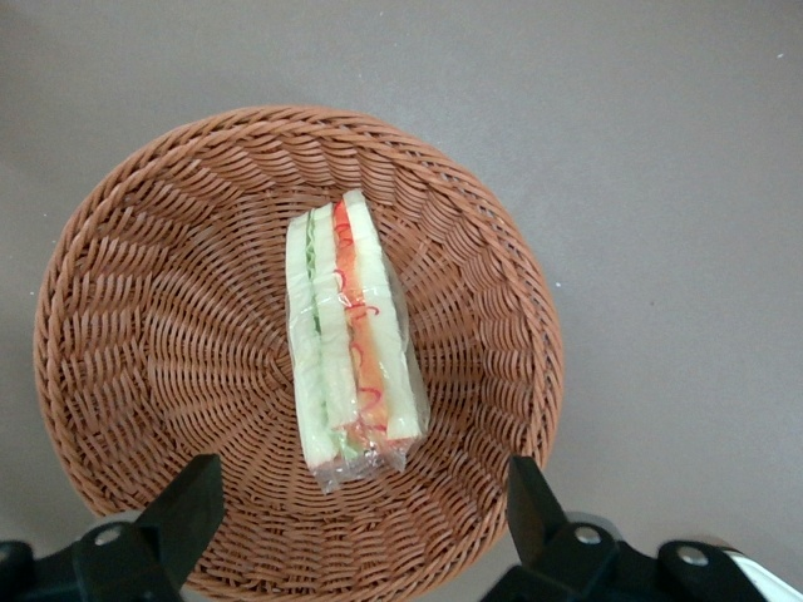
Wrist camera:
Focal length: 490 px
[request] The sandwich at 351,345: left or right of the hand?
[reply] left
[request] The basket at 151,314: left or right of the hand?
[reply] left
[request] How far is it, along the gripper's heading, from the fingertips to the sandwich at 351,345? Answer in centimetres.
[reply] ~5 centimetres
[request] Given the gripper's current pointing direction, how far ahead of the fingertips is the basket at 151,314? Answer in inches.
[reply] ~6 inches
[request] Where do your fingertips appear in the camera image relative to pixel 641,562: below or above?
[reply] above
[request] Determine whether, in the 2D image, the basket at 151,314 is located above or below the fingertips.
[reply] above
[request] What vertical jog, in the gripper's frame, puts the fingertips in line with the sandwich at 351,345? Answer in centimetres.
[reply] up by 3 centimetres
